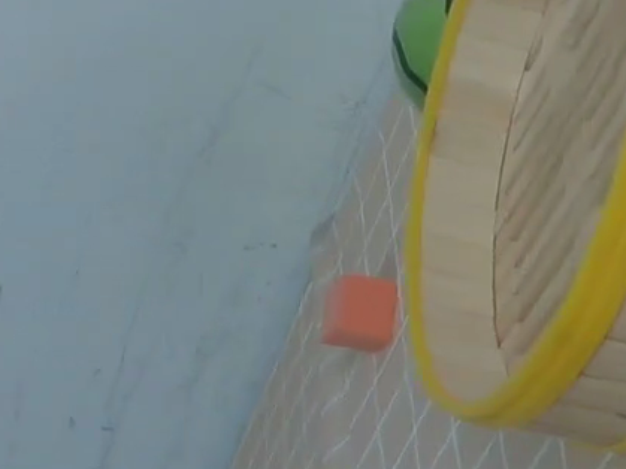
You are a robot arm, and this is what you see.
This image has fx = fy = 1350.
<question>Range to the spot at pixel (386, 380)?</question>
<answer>802 millimetres from the camera.</answer>
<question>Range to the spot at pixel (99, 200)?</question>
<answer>972 millimetres from the camera.</answer>
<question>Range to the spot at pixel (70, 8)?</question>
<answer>868 millimetres from the camera.</answer>
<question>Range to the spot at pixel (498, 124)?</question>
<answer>587 millimetres from the camera.</answer>
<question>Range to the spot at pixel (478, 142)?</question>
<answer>587 millimetres from the camera.</answer>
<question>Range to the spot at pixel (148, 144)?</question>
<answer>942 millimetres from the camera.</answer>
